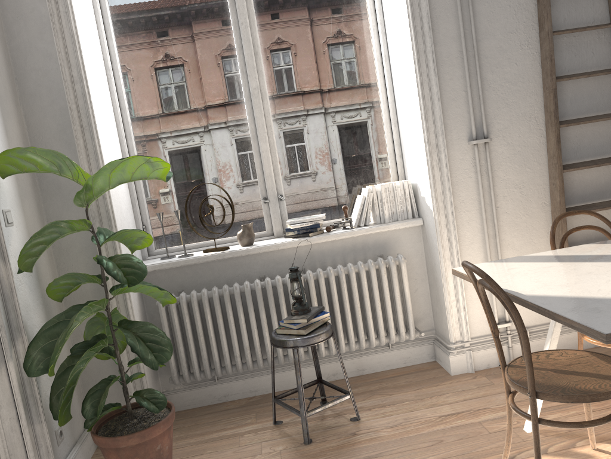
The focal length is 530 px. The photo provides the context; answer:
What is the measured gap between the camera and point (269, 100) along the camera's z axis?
343 cm

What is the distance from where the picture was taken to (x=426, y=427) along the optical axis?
8.63 feet

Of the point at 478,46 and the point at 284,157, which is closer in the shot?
the point at 478,46

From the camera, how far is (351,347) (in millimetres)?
3224

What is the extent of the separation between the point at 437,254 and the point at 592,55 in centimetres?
147

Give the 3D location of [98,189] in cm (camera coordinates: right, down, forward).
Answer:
(-95, -21, 243)

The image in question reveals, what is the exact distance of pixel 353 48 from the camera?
3452mm

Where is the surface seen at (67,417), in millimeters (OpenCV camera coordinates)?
(-1068, 820, 2371)

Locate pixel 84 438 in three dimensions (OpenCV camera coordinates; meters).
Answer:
(-1.18, 1.09, 2.83)

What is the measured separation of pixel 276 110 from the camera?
11.3ft

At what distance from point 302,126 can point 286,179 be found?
1.19 feet

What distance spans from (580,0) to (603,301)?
2163 millimetres

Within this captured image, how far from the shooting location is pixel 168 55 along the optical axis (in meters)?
3.33

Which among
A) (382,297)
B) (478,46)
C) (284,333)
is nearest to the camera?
(284,333)

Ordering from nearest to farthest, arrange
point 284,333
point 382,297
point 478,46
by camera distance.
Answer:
point 284,333, point 478,46, point 382,297

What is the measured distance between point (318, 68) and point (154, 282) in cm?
172

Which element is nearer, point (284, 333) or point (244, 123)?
point (284, 333)

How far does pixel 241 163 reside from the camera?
3447 millimetres

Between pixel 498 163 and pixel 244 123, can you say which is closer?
pixel 498 163

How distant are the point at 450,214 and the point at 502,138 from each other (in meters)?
0.54

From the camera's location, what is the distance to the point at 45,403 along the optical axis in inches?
98.2

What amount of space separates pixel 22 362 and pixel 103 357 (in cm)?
46

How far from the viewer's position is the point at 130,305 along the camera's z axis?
9.69 ft
